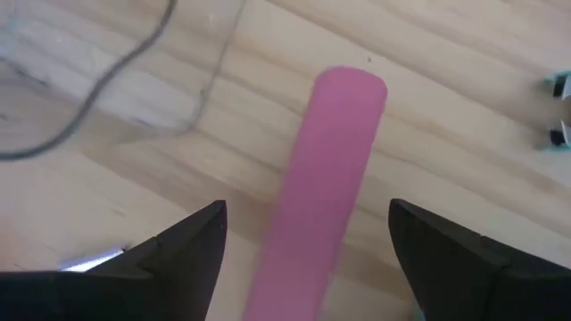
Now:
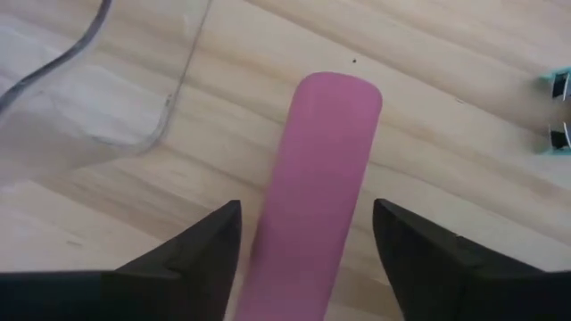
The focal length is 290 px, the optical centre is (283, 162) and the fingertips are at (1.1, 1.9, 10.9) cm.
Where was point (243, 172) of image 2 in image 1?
[266, 157]
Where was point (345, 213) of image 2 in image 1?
[348, 199]
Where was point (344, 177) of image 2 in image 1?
[350, 166]
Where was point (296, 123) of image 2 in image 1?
[313, 114]
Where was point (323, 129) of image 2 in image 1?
[336, 117]
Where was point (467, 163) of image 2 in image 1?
[471, 156]
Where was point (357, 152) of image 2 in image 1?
[364, 138]
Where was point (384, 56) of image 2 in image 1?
[396, 55]
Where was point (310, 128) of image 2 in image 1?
[325, 116]
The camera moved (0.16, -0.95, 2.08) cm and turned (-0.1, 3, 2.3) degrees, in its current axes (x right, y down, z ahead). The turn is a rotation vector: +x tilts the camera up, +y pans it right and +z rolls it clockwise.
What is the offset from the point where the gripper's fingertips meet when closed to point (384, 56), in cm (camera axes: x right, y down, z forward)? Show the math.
In image 1: (396, 55)
Lens distortion: small
Corrected for the turn = (396, 55) rotated by (0.1, -3, -2.3) degrees = (375, 52)
Disparity in x = 375 - 384 = -9 px, too small to triangulate
Estimated depth ≈ 16.4 cm
Right of the camera = (x - centre x) × depth / focal length = (384 - 283) × 16.4 / 290 = 5.7 cm
Down from the camera = (y - centre y) × depth / focal length = (56 - 162) × 16.4 / 290 = -6.0 cm
From the fingertips = (right, down, depth) - fingertips = (5.7, -6.0, 16.4) - (1.1, 1.9, 10.9) = (4.6, -7.9, 5.5) cm
Between the fingers? no
